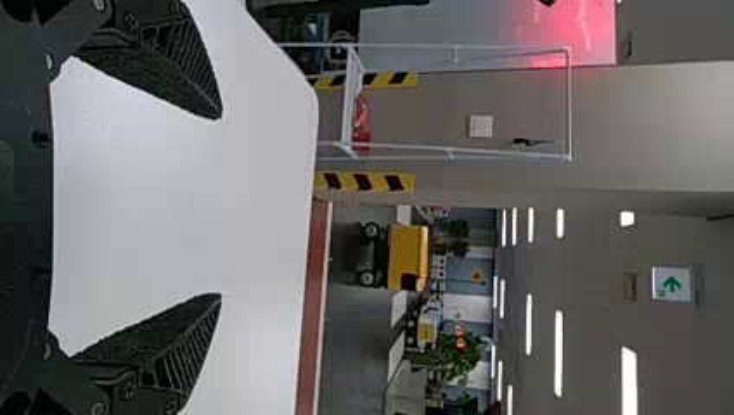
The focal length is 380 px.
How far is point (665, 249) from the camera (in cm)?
298.3
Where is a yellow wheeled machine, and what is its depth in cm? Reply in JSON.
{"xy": [395, 267], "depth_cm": 416.8}
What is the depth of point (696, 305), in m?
2.56
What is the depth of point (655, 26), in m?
3.40
